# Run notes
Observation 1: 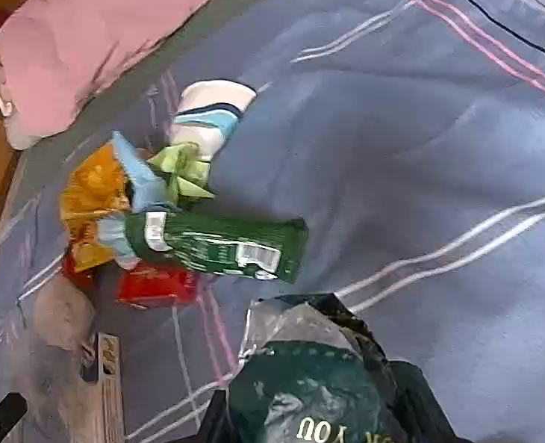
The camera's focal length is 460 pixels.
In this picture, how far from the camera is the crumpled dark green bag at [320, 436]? approximately 0.093 meters
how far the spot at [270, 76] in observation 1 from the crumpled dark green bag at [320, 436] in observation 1 approximately 0.472 meters
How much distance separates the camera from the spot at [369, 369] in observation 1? approximately 0.104 meters
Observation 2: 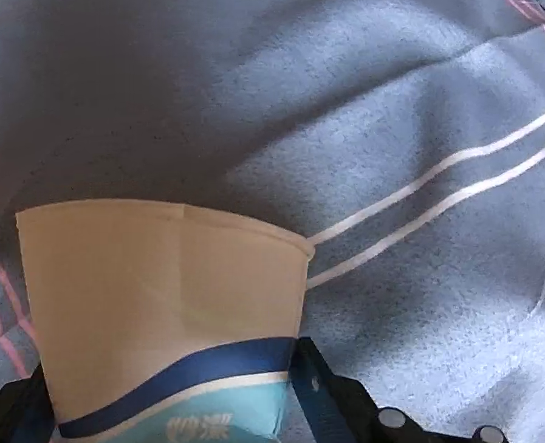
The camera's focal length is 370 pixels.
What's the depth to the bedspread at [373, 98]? approximately 0.135 meters
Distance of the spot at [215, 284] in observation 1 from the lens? approximately 0.387 meters
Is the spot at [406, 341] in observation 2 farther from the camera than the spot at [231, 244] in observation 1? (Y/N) N
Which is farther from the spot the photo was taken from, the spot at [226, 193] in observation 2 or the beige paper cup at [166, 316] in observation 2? the spot at [226, 193] in observation 2
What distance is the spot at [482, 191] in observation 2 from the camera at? approximately 0.125 meters
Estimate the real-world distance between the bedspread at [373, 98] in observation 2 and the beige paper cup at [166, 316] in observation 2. approximately 0.109 meters
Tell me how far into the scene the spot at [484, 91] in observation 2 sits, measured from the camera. approximately 0.141 meters
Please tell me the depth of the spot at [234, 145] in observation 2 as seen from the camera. approximately 0.129 meters
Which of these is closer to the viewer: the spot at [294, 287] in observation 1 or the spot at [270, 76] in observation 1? the spot at [294, 287] in observation 1
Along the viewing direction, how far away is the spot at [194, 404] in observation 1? approximately 0.333 meters
